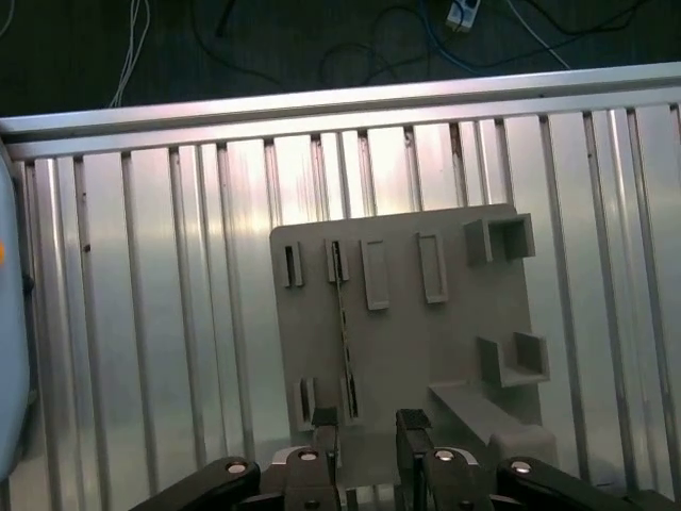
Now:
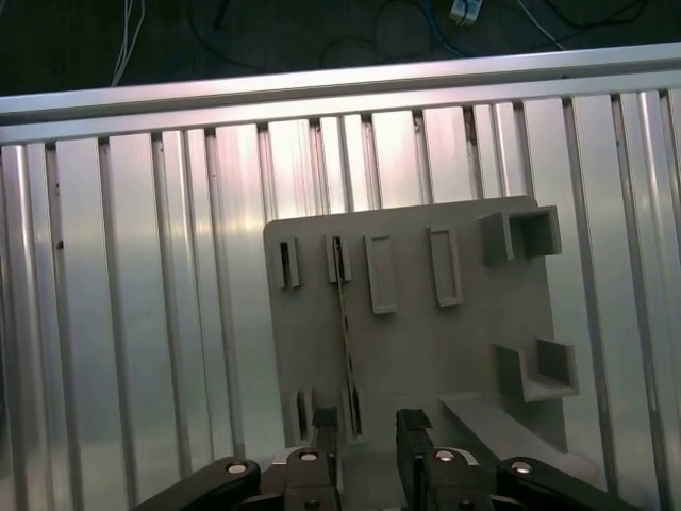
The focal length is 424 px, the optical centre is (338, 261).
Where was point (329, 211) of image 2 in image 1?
[329, 217]
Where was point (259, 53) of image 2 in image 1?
[260, 60]
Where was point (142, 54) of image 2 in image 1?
[147, 61]
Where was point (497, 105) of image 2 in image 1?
[480, 122]
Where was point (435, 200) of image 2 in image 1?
[424, 207]
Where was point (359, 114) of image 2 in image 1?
[355, 130]
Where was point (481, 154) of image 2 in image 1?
[466, 166]
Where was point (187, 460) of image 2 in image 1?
[201, 443]
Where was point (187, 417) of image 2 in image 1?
[202, 403]
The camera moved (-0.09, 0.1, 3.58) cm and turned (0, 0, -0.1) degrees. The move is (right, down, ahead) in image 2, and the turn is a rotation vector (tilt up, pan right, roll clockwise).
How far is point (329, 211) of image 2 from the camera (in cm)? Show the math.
Same point in image 1: (329, 217)
Lens distortion: small
Without the rotation = (329, 217) rotated by (0, 0, 0.1) degrees = (329, 217)
Disparity in y = 217 - 211 = 6 px, too small to triangulate
Depth by eye ≈ 31.8 cm
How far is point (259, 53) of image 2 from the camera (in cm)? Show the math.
Same point in image 1: (260, 60)
Lens distortion: small
Without the rotation = (260, 60) rotated by (0, 0, 0.1) degrees = (260, 60)
Disparity in y = 60 - 53 = 7 px, too small to triangulate
Depth by eye ≈ 115.8 cm
